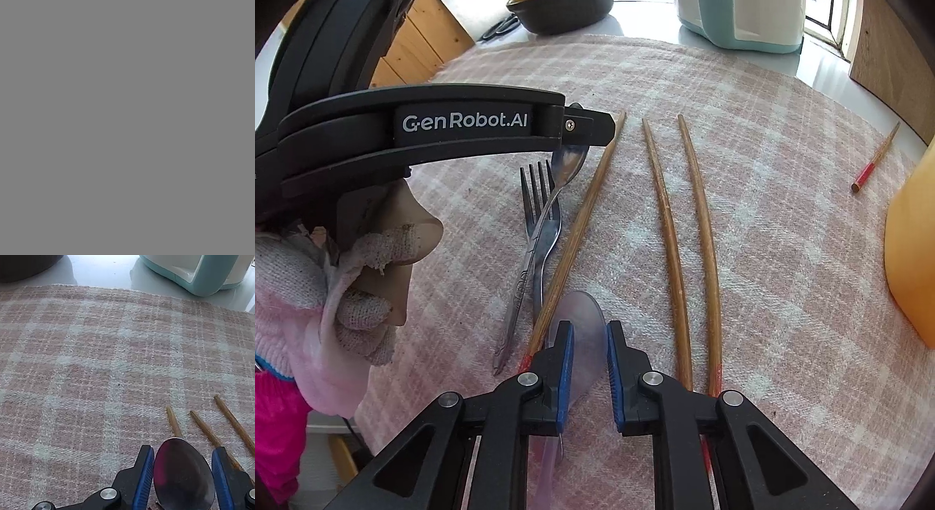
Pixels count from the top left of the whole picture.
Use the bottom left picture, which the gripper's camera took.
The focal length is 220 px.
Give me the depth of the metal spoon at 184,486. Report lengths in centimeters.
10.3 cm.

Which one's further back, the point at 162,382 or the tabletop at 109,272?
The tabletop at 109,272.

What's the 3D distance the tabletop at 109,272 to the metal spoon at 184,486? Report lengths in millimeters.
263 mm.

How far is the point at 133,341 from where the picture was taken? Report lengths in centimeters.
19.7 cm.

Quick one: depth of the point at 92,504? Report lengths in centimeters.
7.2 cm.

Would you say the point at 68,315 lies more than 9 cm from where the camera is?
Yes.

